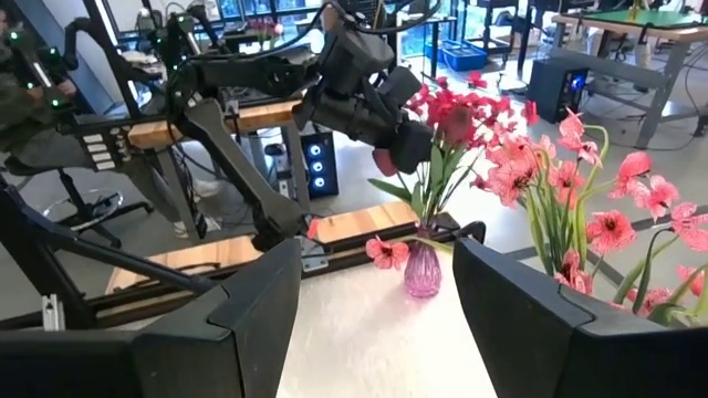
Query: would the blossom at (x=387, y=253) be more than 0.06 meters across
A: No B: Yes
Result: A
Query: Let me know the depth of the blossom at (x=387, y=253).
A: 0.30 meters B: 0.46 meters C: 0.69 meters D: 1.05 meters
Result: A
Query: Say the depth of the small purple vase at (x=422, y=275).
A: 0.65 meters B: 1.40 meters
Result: A
